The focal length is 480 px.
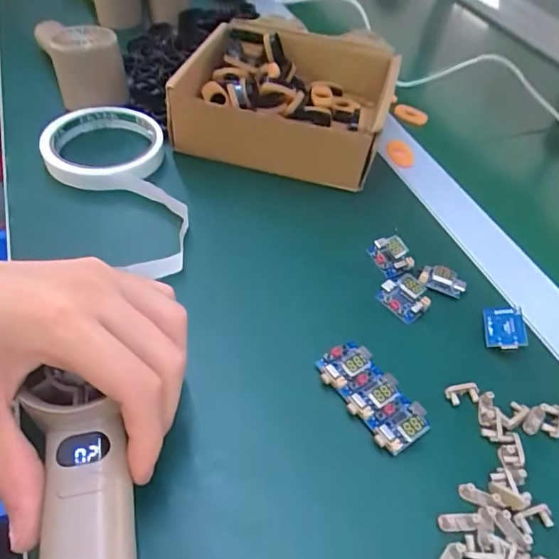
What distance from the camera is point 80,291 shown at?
201 millimetres

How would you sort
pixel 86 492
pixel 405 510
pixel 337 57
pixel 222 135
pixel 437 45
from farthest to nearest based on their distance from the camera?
1. pixel 437 45
2. pixel 337 57
3. pixel 222 135
4. pixel 405 510
5. pixel 86 492

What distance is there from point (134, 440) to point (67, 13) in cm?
59.3

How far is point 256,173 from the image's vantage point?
0.379 meters

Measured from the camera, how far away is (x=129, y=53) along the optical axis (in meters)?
0.490

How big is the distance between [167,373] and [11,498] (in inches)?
2.87

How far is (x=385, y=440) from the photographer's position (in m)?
0.247

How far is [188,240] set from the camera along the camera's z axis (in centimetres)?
34.4

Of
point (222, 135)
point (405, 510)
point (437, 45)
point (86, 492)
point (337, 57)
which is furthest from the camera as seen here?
point (437, 45)

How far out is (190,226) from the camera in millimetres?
348

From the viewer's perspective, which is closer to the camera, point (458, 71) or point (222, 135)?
point (222, 135)

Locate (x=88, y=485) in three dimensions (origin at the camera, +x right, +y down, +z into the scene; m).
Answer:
(-0.074, 0.080, 0.188)

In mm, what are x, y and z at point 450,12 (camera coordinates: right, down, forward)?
(451, -704, 1275)

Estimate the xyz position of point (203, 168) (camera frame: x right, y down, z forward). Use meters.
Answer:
(-0.061, -0.090, 0.392)

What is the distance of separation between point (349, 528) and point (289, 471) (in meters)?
0.038

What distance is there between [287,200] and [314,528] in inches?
8.64

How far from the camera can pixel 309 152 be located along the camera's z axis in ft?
1.286

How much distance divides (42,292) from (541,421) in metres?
0.257

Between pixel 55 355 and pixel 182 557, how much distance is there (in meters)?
0.107

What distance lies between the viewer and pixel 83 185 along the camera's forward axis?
0.358 metres

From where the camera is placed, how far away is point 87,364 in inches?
7.33

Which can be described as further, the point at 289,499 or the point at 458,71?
the point at 458,71

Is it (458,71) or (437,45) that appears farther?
(437,45)
